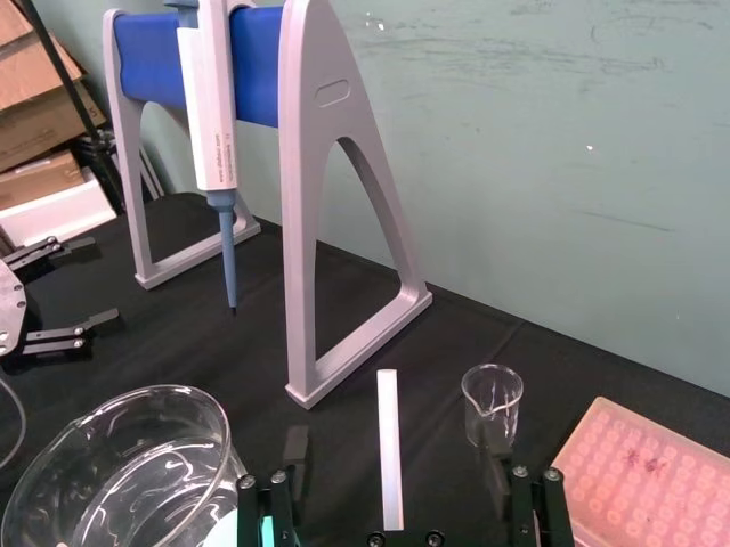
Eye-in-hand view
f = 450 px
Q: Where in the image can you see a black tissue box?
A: There isn't a black tissue box in this view.
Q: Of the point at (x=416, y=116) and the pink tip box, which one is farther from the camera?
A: The point at (x=416, y=116).
